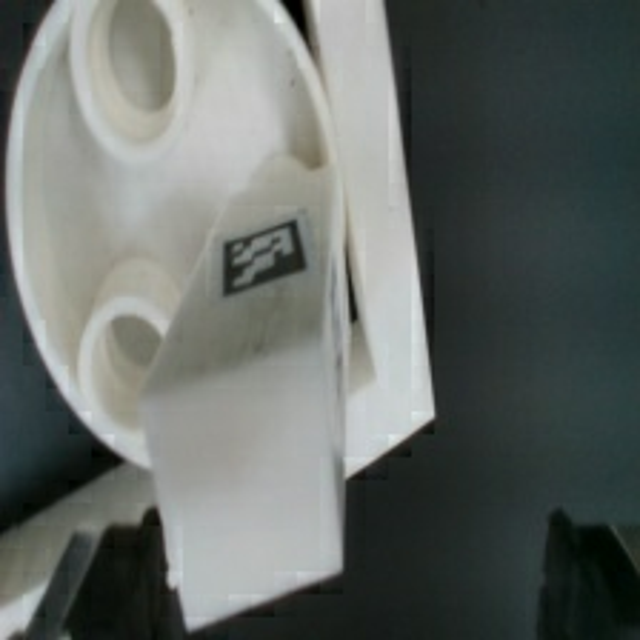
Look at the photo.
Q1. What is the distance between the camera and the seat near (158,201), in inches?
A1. 6.2 inches.

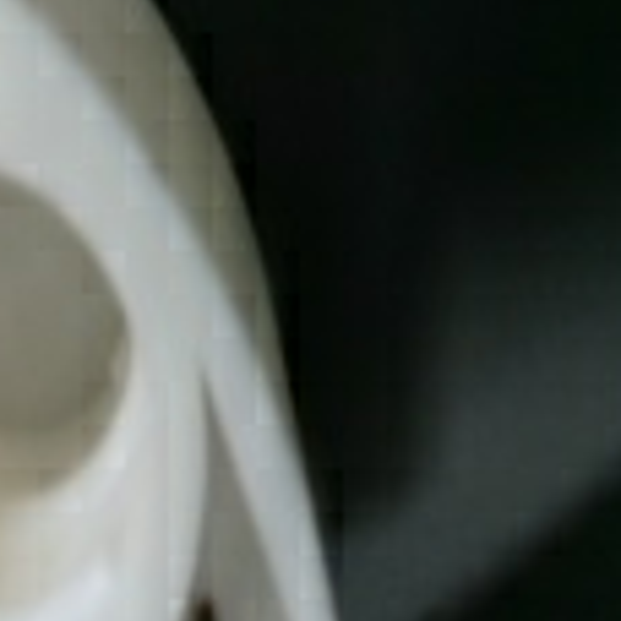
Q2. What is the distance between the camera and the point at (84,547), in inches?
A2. 3.1 inches.

